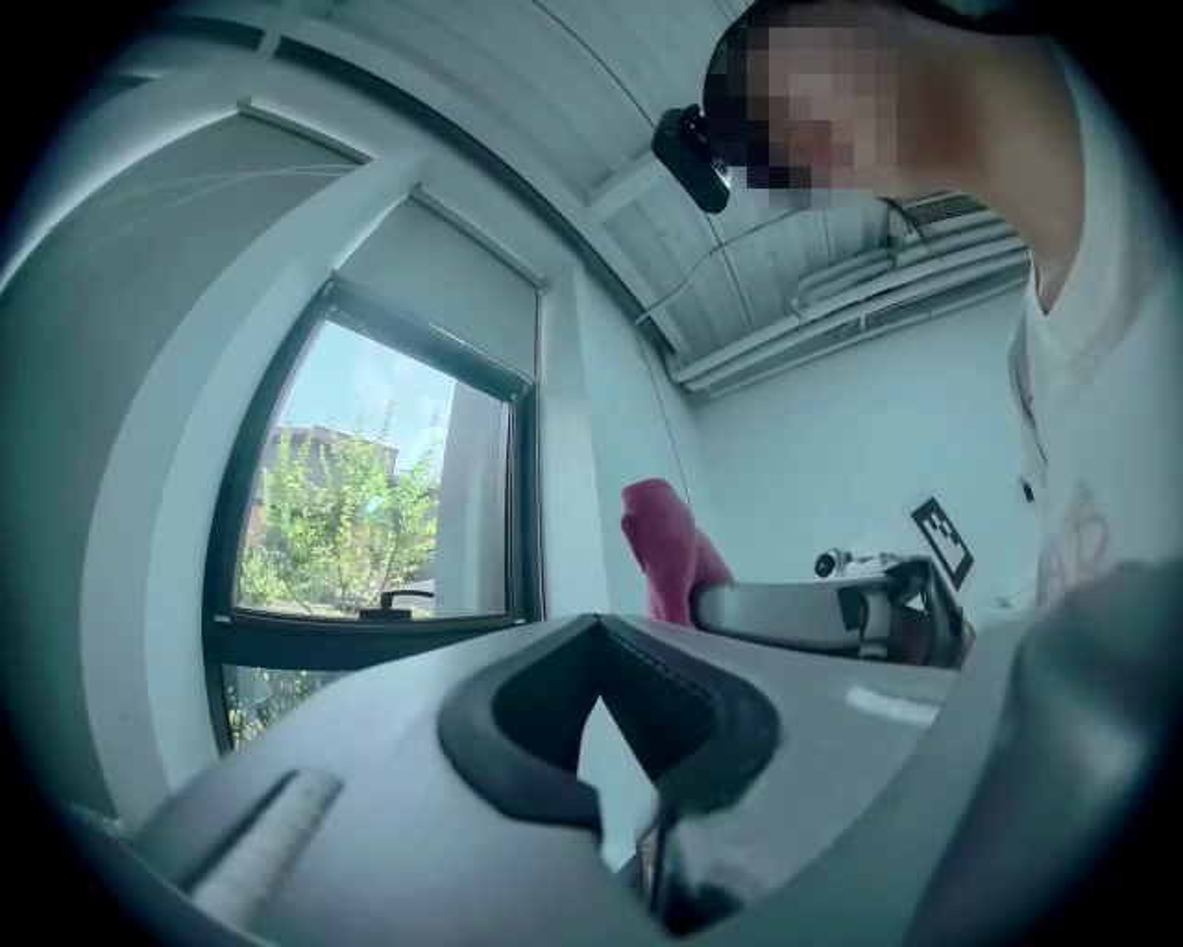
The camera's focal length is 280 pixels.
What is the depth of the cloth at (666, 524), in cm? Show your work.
Physical size ≈ 5.8 cm
Edge pixels: (651, 479), (692, 600)
Size in pixels = √((692 − 651)² + (600 − 479)²) = 128 px
Depth = focal length × physical size ÷ size in pixels = 280 × 5.8 ÷ 128 = 12.7 cm
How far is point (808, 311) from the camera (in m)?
1.367
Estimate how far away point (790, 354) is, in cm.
178.2
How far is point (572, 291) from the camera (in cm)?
108.8
